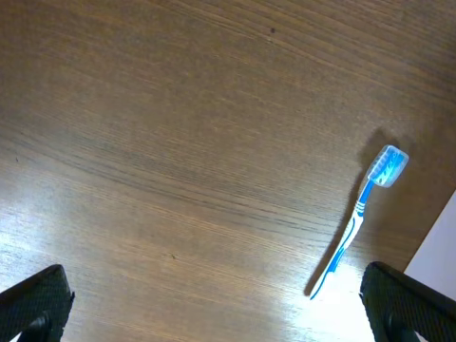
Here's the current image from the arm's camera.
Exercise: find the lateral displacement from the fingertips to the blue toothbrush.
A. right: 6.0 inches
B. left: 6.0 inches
A
